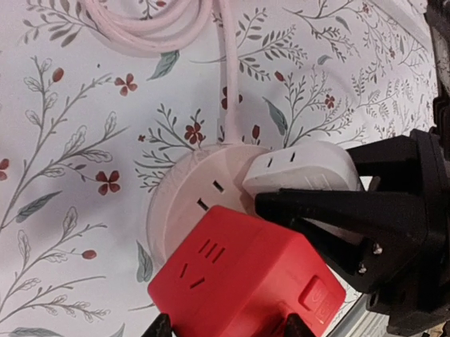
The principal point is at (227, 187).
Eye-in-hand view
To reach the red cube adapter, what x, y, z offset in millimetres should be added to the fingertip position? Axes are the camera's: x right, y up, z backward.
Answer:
5, 23, 0
